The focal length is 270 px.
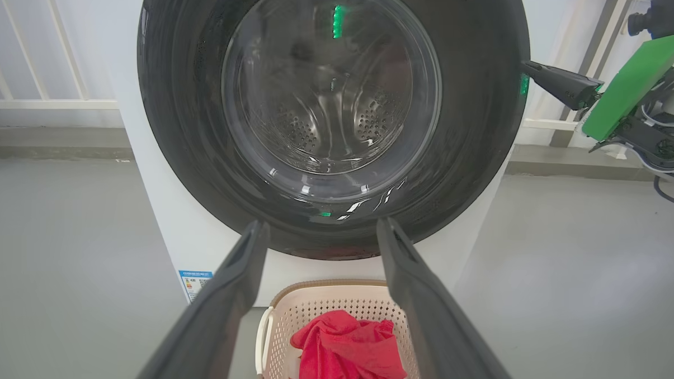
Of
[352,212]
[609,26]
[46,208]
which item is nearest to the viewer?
[352,212]

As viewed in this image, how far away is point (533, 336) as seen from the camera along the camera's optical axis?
0.636 metres

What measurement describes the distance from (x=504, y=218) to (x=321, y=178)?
0.931 meters

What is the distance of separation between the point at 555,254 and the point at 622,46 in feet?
3.159

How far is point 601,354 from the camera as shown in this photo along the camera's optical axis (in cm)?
61.3

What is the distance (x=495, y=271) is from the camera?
818 mm

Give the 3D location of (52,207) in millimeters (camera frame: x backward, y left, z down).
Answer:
(-757, 855, 54)

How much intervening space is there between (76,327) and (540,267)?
1.242m

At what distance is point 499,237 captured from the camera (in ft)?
3.179

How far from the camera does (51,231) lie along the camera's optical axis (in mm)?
682

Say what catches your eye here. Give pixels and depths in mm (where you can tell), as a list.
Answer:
- white railing [42,102]
- basket [315,304]: 540 mm
- clothes [349,349]: 473 mm
- door [187,124]

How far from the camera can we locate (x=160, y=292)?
0.592 meters

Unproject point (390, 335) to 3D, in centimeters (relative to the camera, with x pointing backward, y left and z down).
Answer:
(-47.8, -9.7, 26.4)

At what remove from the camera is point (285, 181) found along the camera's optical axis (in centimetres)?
47.2

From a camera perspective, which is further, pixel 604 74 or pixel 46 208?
pixel 604 74

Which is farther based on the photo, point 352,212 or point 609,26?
point 609,26

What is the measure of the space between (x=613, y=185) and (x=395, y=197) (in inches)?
66.93

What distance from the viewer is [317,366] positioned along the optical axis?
1.554 feet
